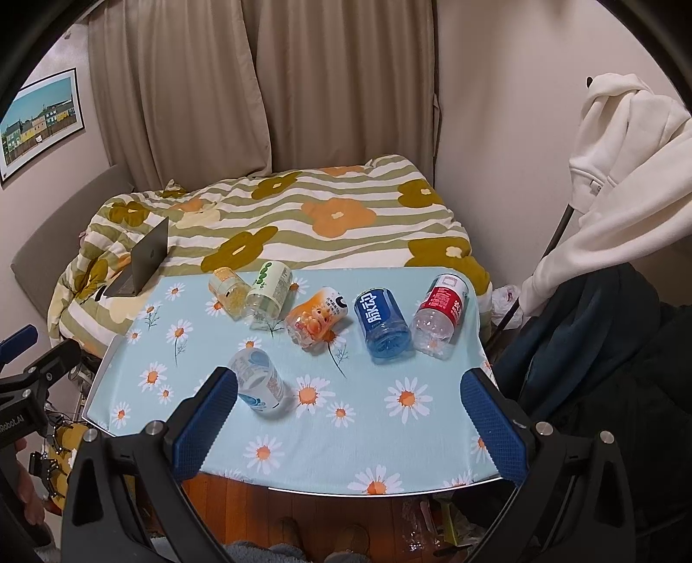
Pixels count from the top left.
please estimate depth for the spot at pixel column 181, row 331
16.9 inches
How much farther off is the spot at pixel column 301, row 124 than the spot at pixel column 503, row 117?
26.2 inches
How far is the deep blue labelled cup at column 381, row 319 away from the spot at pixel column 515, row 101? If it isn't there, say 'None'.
34.1 inches
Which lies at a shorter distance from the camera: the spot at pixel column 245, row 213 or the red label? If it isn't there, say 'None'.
The red label
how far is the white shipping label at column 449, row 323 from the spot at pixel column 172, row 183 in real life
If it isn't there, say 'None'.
None
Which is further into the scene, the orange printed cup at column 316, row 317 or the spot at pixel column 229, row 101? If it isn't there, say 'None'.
The spot at pixel column 229, row 101
